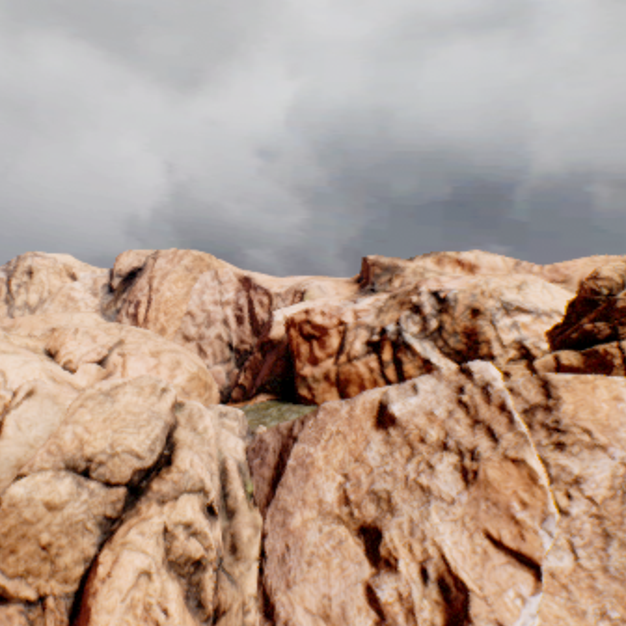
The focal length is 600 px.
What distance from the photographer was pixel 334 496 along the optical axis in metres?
12.6

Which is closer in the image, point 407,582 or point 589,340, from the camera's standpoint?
point 407,582

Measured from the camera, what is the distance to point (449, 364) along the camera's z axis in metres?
65.6

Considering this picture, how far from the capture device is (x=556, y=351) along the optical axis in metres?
19.2

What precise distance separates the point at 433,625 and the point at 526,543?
78.2 inches

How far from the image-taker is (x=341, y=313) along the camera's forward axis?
73845 mm

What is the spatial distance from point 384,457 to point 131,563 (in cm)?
523

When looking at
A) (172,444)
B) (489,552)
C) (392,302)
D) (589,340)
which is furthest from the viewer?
(392,302)

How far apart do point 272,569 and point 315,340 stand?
62.7m

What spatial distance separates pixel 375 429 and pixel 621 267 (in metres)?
9.54

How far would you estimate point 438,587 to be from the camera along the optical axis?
11.1 metres

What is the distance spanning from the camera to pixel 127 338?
72713 mm

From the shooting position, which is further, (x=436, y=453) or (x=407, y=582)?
(x=436, y=453)

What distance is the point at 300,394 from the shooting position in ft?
238

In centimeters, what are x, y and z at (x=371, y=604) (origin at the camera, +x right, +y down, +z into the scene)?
(82, 478, 1123)

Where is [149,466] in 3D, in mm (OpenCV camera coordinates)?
(-3094, 2809, 11239)

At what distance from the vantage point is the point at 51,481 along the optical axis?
11009mm

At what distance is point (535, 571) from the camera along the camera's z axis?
10.8m

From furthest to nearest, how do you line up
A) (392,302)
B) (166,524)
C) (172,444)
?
(392,302) > (172,444) > (166,524)

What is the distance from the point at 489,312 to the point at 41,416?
56.6m

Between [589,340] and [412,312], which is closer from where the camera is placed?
[589,340]

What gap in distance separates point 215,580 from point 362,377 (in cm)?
5849

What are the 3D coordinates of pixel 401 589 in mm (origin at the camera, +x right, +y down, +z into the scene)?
(1297, 4464, 11137)
